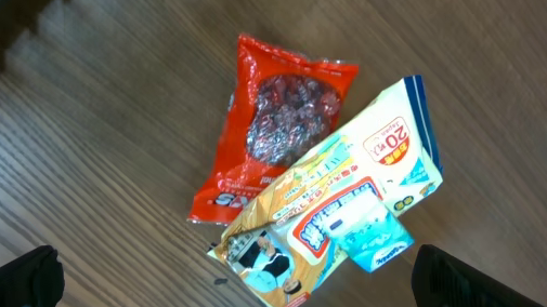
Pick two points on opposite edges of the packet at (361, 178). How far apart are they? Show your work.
Physical size ≈ 20.2 cm
Opposite edges: (244, 280), (430, 120)
Apparent size = √((430 − 244)² + (280 − 120)²) = 245 px
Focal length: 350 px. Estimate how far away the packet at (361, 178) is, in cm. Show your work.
Depth = focal length × physical size / apparent size = 350 × 20.2 / 245 = 28.9 cm
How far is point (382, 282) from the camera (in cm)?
36.9
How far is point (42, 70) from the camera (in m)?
0.272
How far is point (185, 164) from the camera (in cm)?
30.7
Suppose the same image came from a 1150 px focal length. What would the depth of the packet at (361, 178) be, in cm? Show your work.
Depth = focal length × physical size / apparent size = 1150 × 20.2 / 245 = 94.8 cm
